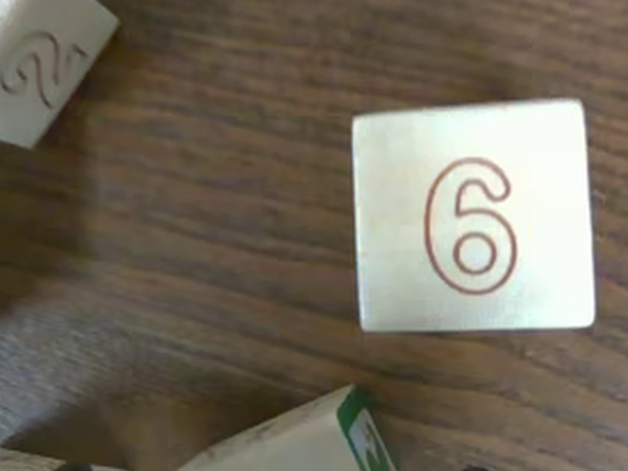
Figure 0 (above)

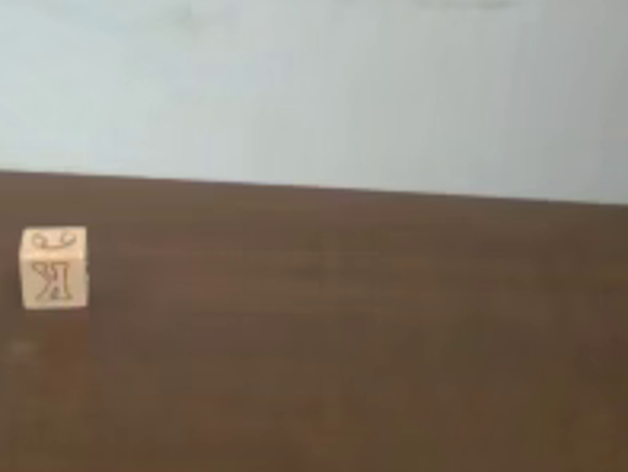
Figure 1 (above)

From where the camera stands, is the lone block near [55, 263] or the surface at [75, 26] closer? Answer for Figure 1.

The lone block near [55, 263].

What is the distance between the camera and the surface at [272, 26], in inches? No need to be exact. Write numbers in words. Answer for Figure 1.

Twenty-three inches.

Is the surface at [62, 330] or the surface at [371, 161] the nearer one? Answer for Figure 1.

The surface at [62, 330].

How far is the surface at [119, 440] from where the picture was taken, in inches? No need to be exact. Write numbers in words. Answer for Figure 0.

Five inches.

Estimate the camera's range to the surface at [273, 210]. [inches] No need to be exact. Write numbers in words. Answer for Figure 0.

Five inches.

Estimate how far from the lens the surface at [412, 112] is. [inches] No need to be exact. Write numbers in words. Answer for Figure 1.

Twenty-four inches.

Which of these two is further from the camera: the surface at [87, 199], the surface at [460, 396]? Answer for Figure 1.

The surface at [87, 199].

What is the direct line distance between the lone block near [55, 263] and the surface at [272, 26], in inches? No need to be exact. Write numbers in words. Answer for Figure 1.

Eight inches.

